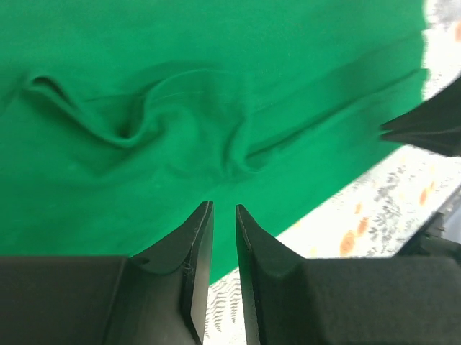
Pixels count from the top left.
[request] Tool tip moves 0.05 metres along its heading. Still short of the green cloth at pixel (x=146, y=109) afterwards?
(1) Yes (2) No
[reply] 1
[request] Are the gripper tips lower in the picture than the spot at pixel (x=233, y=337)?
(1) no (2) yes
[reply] 1
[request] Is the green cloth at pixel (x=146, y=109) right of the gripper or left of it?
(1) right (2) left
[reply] 2
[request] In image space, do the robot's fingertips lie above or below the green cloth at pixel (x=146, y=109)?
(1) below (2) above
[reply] 1
